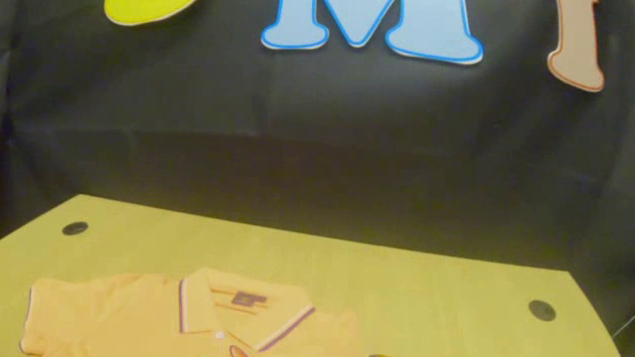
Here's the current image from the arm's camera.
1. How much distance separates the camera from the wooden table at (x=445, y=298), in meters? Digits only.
0.400
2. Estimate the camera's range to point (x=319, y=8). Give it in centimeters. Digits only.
48.7
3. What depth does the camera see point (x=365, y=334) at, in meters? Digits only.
0.328
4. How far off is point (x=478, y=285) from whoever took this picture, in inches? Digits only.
17.1
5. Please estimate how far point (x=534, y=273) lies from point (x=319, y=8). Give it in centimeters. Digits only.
64.7
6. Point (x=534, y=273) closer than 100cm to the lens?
Yes.
